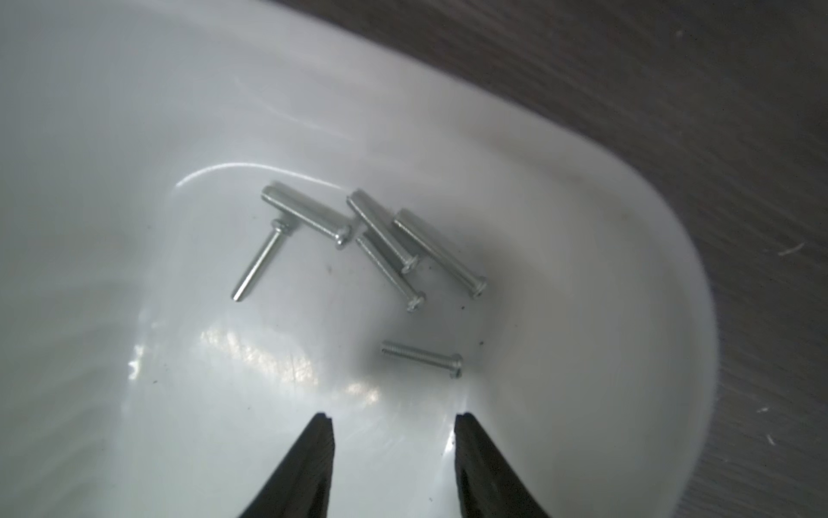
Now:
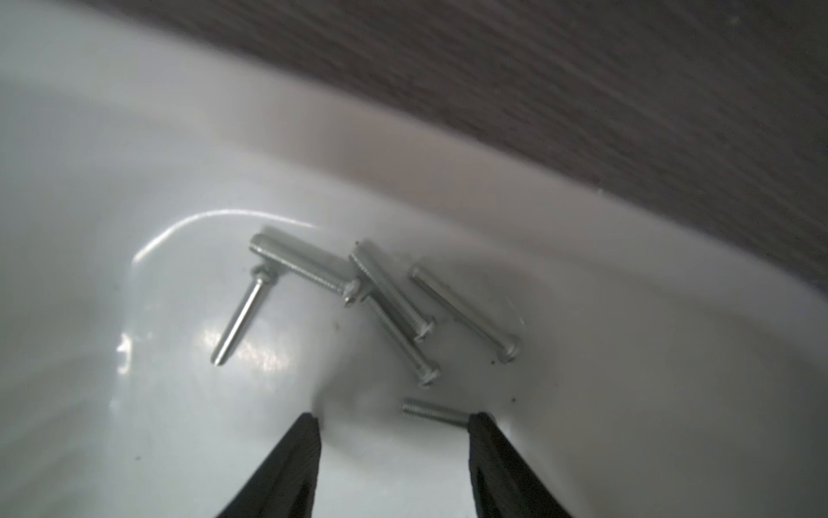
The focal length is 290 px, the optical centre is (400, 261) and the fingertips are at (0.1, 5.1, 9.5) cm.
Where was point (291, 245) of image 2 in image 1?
[295, 197]
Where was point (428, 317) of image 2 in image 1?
[413, 253]
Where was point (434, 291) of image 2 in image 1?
[416, 236]
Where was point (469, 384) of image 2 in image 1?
[444, 326]
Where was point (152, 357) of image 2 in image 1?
[178, 292]
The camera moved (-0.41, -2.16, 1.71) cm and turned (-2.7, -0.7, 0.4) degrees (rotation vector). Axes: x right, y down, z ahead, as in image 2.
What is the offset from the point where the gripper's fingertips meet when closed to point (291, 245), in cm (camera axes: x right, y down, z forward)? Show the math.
In image 1: (295, 197)
Lens distortion: small
With the camera's turn undone = (295, 197) rotated by (2.7, 0.7, -0.4) degrees = (297, 184)
Disparity in y = 184 - 245 = -61 px
Pixels from centre = 184 - 261 = -77 px
Depth = (focal length × move down - pixels from centre × move ahead) / disparity = (290 × (-2.16) - (-77) × 1.71) / (-61) = (-626.4 - (-131.67)) / (-61) = -494.73 / (-61) = 8.1 cm
Right of the camera = (x - centre x) × depth / focal length = (291 - 400) × 8.1 / 290 = -3.0 cm
Down from the camera = (y - centre y) × depth / focal length = (245 - 261) × 8.1 / 290 = -0.4 cm
From the fingertips = (right, down, depth) - fingertips = (-3.0, -0.4, 8.1) - (0.1, 5.1, 9.5) = (-3.1, -5.5, -1.4) cm
Between the fingers? no
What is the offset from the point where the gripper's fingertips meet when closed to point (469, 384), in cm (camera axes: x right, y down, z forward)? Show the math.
In image 1: (444, 326)
Lens distortion: small
With the camera's turn undone = (444, 326) rotated by (2.7, 0.7, -0.4) degrees = (448, 312)
Disparity in y = 312 - 384 = -72 px
Pixels from centre = 312 - 261 = 51 px
Depth = (focal length × move down - pixels from centre × move ahead) / disparity = (290 × (-2.16) - 51 × 1.71) / (-72) = (-626.4 - 87.21) / (-72) = -713.61 / (-72) = 9.9 cm
Right of the camera ≈ 2.4 cm
Down from the camera ≈ 3.9 cm
From the fingertips = (right, down, depth) - fingertips = (2.4, 3.9, 9.9) - (0.1, 5.1, 9.5) = (2.3, -1.2, 0.4) cm
Between the fingers? maybe
